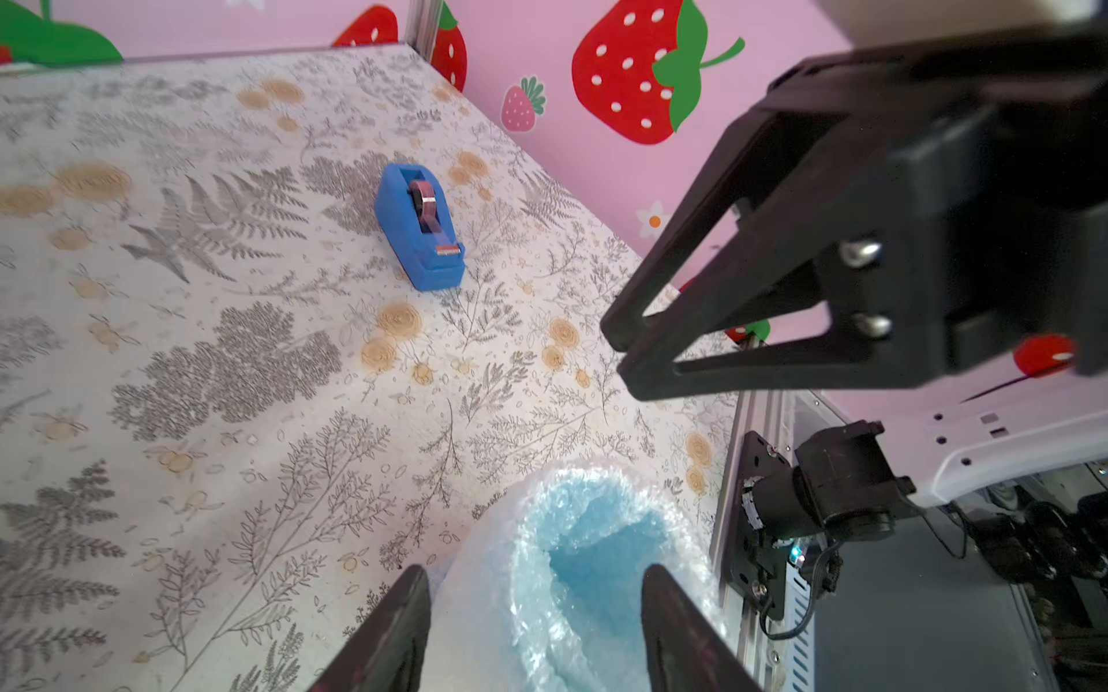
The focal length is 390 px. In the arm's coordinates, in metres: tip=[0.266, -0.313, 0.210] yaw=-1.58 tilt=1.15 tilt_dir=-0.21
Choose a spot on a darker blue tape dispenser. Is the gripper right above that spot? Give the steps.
Darker blue tape dispenser: pixel (413, 212)
Going straight down, the gripper lands at: (410, 627)
Offset right in the image ≈ -0.065 m
Offset up in the image ≈ 0.289 m
Image right, in the arm's axes = (cos(yaw), sin(yaw)) = (cos(-1.58), sin(-1.58)) = (-0.009, -1.000)
Image up, in the arm's axes = (-sin(yaw), cos(yaw)) = (1.000, -0.009)
Move = offset right × image right + offset up × image up = -0.065 × (-0.009, -1.000) + 0.289 × (1.000, -0.009) = (0.290, 0.062) m
Target = tip + move = (0.266, -0.313) + (0.290, 0.062) = (0.556, -0.251) m
Length of the move = √(0.290² + 0.062²) = 0.297 m
Lined up (within 0.02 m)? 0.297 ≥ 0.02, so no
